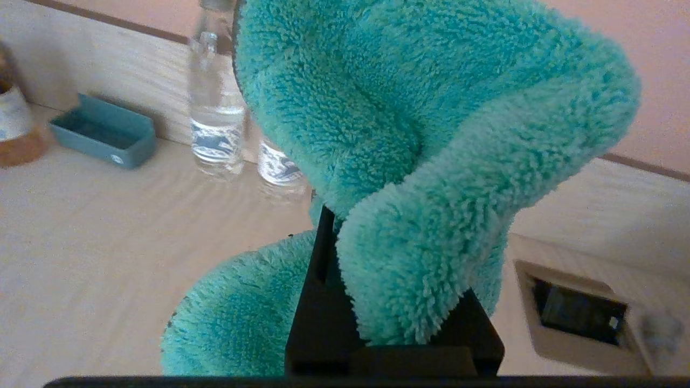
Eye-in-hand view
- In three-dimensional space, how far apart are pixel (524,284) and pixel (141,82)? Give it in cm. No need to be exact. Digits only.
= 55
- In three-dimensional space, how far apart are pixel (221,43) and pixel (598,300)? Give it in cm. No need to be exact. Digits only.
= 51
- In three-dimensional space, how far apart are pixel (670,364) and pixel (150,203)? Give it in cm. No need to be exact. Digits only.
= 64
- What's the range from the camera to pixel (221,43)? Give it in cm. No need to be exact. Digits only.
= 36
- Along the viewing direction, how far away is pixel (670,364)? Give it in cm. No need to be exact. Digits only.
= 40
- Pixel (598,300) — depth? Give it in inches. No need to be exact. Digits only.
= 16
